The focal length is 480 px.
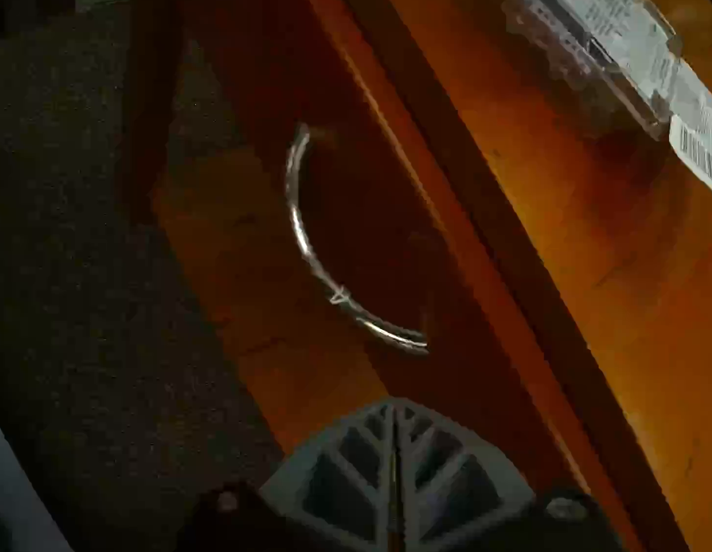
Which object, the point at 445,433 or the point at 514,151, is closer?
the point at 445,433

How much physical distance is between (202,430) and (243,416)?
59 mm

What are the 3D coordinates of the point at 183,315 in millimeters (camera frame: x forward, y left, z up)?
(689, 248, -56)

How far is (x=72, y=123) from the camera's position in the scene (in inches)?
27.47

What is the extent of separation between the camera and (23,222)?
63.1cm

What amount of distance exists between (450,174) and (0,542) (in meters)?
0.56

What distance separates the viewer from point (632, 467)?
15.0 cm

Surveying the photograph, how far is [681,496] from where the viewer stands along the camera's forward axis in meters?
0.15

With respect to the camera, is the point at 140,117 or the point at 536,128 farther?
the point at 140,117

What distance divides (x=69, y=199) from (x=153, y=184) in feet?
0.55

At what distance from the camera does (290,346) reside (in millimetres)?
628

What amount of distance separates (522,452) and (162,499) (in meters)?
0.58

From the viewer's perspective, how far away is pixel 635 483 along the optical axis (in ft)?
0.50

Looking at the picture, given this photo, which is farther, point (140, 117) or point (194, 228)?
point (194, 228)

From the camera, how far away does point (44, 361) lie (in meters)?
0.59

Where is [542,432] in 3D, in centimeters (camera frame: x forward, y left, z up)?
(15.9, -6.5, -5.5)

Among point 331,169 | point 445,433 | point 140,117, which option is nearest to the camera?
point 445,433

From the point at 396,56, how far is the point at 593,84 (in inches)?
2.85

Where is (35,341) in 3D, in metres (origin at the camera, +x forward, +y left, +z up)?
(0.598, 0.416, -0.083)

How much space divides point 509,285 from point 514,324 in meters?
0.01

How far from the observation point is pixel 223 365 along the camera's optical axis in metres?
0.69

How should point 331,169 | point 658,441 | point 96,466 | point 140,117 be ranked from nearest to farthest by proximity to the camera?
point 658,441
point 331,169
point 140,117
point 96,466

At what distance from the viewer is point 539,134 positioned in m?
0.17
